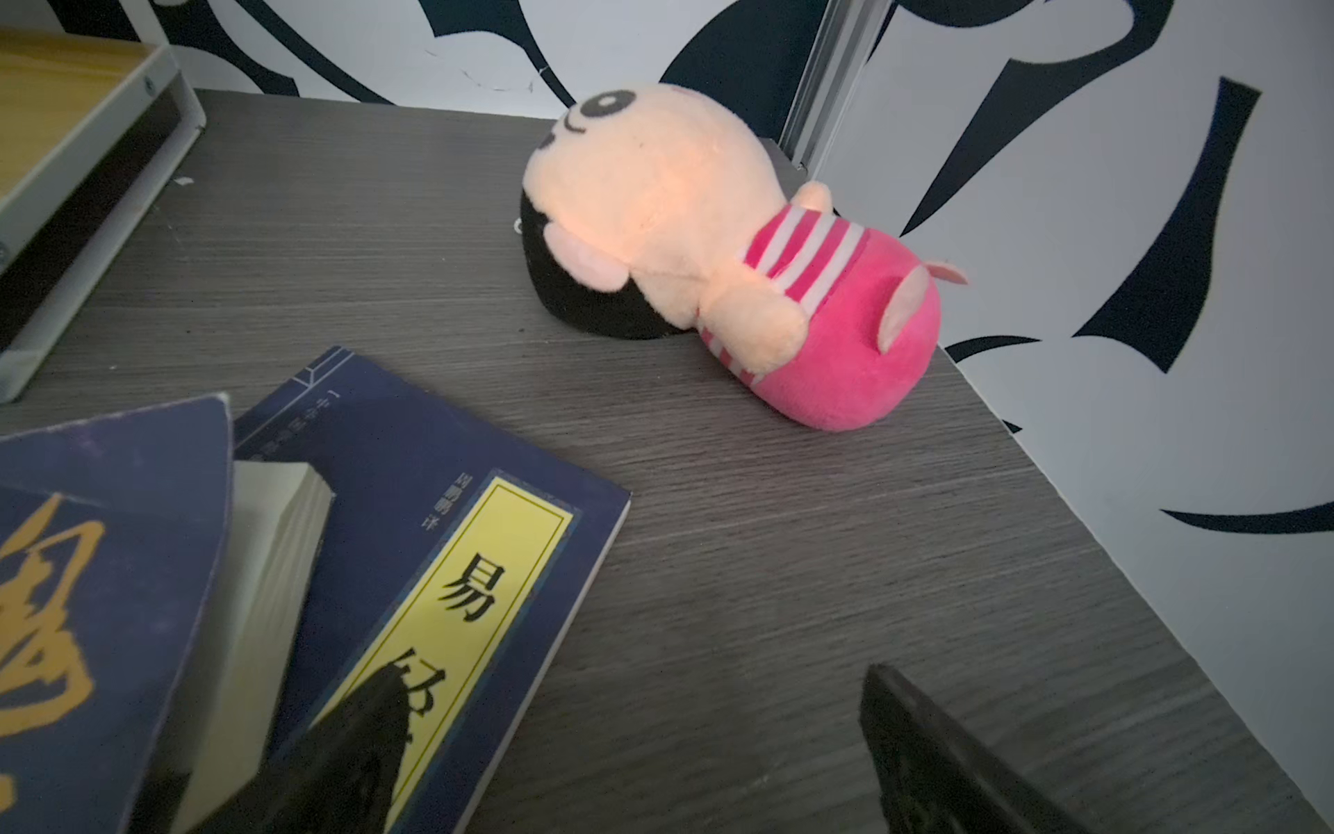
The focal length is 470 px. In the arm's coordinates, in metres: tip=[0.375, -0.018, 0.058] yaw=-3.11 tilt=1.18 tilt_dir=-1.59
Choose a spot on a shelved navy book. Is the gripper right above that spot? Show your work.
Shelved navy book: at (470, 531)
Going straight down, the gripper lands at: (609, 732)
Gap right in the image ≈ -0.047 m
Gap up in the image ≈ 0.047 m
Image right, in the arm's axes = (cos(yaw), sin(yaw)) = (cos(-3.11), sin(-3.11)) = (-1.000, -0.032)
Image up, in the arm's axes = (-sin(yaw), cos(yaw)) = (0.032, -1.000)
Move = gap right × image right + gap up × image up = -0.047 × (-1.000, -0.032) + 0.047 × (0.032, -1.000) = (0.049, -0.045) m
Goal = tip + move = (0.375, -0.018) + (0.049, -0.045) = (0.424, -0.063) m
Length of the move = √(0.049² + (-0.045)²) = 0.067 m
Lined up (within 0.02 m)? 0.067 ≥ 0.02, so no
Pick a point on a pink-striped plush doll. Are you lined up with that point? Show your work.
Pink-striped plush doll: at (808, 299)
Going straight down, the gripper lands at: (609, 732)
Gap right in the image ≈ 0.065 m
Gap up in the image ≈ 0.122 m
Image right, in the arm's axes = (cos(yaw), sin(yaw)) = (cos(-3.11), sin(-3.11)) = (-1.000, -0.032)
Image up, in the arm's axes = (-sin(yaw), cos(yaw)) = (0.032, -1.000)
Move = gap right × image right + gap up × image up = 0.065 × (-1.000, -0.032) + 0.122 × (0.032, -1.000) = (-0.061, -0.124) m
Goal = tip + move = (0.375, -0.018) + (-0.061, -0.124) = (0.314, -0.142) m
Length of the move = √((-0.061)² + (-0.124)²) = 0.138 m
Lined up (within 0.02 m)? 0.138 ≥ 0.02, so no
